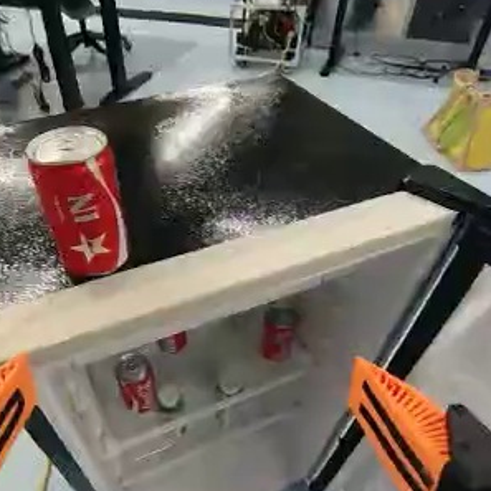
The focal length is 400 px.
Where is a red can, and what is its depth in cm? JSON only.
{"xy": [71, 159], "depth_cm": 25.7}
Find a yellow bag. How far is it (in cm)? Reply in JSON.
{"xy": [468, 129], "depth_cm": 184.2}
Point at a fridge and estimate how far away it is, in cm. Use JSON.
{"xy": [420, 281], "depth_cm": 44.2}
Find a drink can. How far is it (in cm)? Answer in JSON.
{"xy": [281, 319], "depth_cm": 66.3}
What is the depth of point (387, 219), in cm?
36.7
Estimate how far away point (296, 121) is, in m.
0.515
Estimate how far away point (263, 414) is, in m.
0.805
